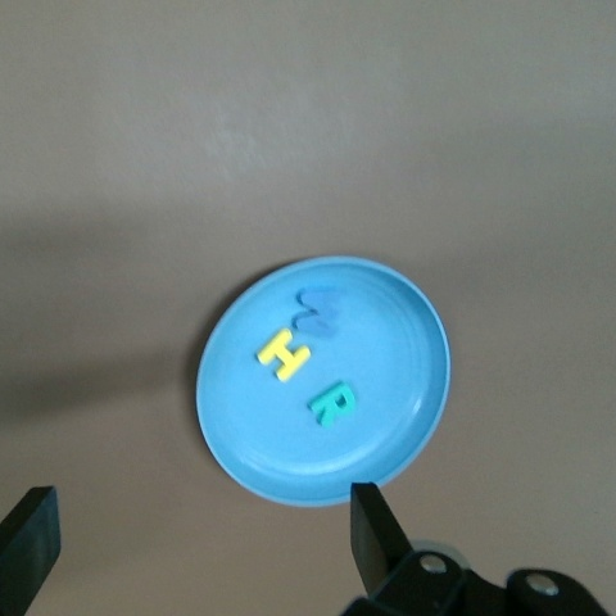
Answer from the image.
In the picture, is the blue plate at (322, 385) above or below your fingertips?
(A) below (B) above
(B) above
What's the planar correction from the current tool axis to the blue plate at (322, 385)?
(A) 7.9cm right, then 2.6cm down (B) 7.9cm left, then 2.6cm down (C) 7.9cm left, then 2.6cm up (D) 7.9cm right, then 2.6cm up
(A) 7.9cm right, then 2.6cm down
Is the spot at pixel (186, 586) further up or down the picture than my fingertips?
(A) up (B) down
(B) down
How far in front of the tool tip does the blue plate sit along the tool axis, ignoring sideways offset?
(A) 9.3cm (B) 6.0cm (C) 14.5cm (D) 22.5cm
(D) 22.5cm
